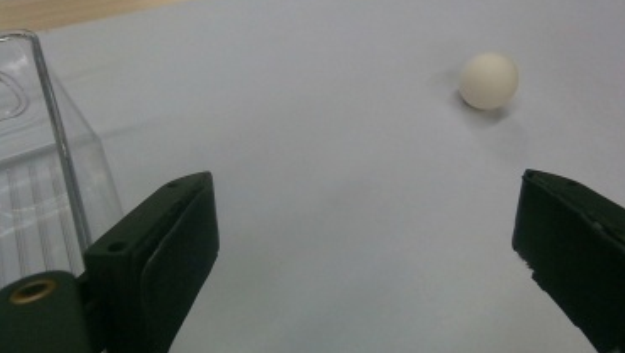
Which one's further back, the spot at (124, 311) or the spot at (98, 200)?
The spot at (98, 200).
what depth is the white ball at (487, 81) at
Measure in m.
0.240 m.
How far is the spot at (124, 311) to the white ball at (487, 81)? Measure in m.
0.247 m.
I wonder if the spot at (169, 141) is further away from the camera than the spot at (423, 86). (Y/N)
N.
